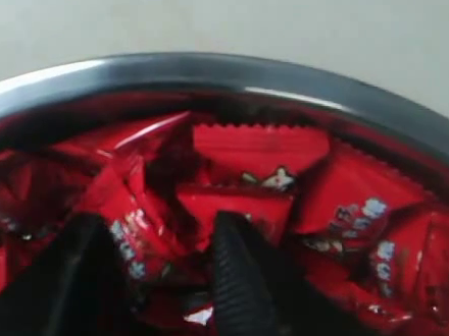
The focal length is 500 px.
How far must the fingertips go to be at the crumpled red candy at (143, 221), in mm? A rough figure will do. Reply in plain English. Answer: approx 15 mm
